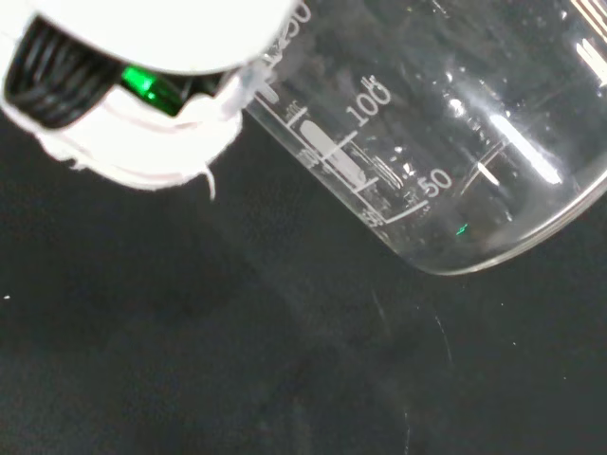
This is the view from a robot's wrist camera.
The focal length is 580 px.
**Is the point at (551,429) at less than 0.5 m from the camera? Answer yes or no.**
Yes.

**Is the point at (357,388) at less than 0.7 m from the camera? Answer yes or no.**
Yes.

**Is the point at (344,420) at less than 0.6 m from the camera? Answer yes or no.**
Yes.

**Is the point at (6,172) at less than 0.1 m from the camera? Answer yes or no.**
No.

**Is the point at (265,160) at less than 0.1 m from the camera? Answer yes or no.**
No.

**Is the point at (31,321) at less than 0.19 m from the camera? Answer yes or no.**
No.

